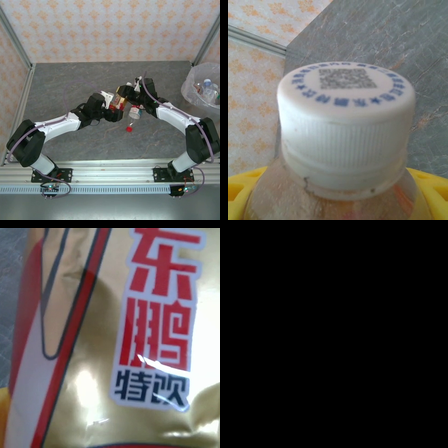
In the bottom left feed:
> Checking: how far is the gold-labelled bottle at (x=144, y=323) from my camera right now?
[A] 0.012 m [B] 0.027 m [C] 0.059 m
[C] 0.059 m
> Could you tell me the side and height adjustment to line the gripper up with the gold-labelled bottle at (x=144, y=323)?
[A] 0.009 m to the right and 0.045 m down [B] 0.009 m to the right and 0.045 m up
[B] 0.009 m to the right and 0.045 m up
